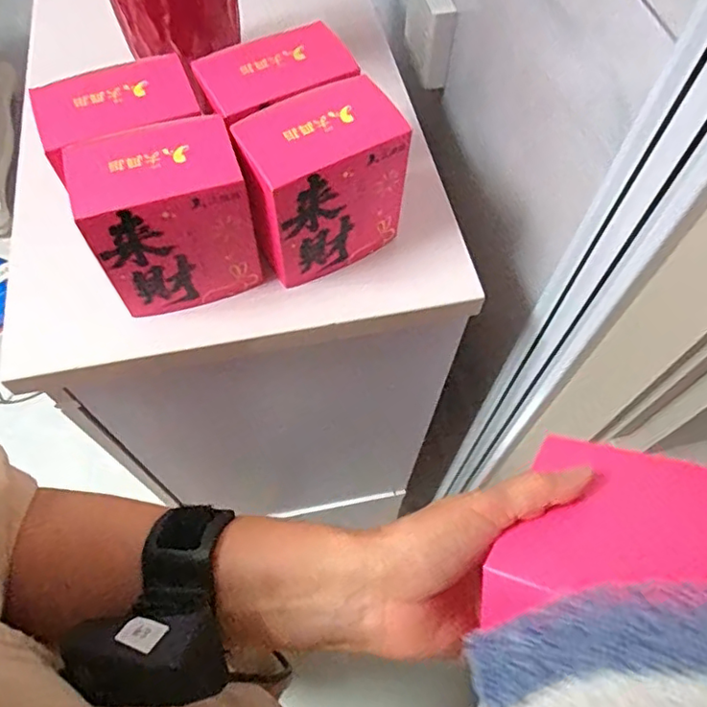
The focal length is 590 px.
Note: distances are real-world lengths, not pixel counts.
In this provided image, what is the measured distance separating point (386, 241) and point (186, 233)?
162mm

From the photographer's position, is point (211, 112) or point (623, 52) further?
point (211, 112)

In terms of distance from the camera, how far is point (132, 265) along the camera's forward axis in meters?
0.388

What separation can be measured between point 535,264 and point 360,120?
0.716 feet

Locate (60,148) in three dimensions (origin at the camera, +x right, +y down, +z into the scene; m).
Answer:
(-0.187, -0.131, 0.372)

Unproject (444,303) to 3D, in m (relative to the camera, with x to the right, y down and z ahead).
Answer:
(0.070, -0.038, 0.452)

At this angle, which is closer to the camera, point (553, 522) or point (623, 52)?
point (553, 522)

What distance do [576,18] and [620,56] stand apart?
0.072m

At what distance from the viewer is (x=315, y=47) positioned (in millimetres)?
417

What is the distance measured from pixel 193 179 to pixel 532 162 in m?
0.297

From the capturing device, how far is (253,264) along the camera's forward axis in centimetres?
42.7

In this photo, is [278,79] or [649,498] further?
[278,79]

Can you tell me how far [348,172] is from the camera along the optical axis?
0.377 meters

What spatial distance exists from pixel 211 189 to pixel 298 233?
0.069 m

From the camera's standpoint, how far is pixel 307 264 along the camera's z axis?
1.432 ft

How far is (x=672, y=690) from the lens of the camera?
0.624 feet

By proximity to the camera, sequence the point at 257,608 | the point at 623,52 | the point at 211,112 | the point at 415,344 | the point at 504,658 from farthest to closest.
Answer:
the point at 415,344
the point at 211,112
the point at 623,52
the point at 257,608
the point at 504,658

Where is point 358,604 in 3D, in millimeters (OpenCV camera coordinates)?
(2, 108, 252)

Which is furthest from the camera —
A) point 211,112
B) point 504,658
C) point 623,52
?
point 211,112

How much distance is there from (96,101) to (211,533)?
29.8 cm

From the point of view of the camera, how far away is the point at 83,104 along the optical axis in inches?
15.25

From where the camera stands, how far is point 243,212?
0.381 m

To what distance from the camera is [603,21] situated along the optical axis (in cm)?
37.3
